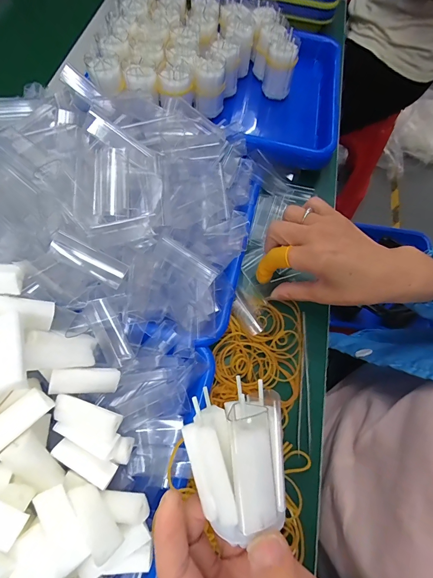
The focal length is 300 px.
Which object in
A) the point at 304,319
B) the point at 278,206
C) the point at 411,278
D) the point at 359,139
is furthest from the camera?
the point at 359,139

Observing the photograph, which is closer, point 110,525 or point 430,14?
point 110,525

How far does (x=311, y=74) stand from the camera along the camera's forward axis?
460 millimetres

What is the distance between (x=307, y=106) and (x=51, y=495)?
523 mm

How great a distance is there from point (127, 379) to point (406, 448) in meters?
0.228

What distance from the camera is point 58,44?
111.9 centimetres

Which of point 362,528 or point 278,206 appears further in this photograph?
point 278,206

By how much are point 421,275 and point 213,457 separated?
237 mm

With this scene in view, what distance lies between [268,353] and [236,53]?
38.3 cm

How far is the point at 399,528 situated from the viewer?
0.652 feet

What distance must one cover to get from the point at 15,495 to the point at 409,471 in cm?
26.5

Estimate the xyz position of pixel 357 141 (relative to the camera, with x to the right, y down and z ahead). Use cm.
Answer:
(48.1, -50.3, 101.8)

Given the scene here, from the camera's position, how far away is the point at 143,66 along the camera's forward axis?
1.142 feet

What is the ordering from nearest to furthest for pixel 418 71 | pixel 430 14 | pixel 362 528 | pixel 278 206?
pixel 362 528, pixel 278 206, pixel 430 14, pixel 418 71

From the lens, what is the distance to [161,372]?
26.1 centimetres

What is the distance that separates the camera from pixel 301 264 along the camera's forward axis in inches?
10.43

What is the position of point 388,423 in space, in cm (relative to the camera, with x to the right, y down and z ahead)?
(15.3, 12.0, 26.5)

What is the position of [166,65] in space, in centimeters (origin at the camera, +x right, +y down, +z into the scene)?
(-5.8, -25.9, 34.5)

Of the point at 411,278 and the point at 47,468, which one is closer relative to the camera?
the point at 47,468

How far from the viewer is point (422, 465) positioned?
209 mm

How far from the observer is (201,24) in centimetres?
40.0

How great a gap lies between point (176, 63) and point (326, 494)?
1.612 feet

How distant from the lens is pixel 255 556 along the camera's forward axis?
0.427 feet
